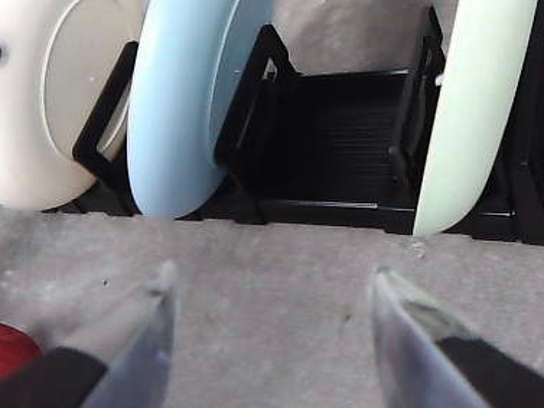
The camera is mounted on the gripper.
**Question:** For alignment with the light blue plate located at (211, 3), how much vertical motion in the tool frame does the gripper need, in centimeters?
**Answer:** 3.0cm up

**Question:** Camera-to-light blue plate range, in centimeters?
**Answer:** 31.3cm

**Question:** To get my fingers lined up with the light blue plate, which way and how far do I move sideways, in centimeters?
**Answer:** 3.0cm left

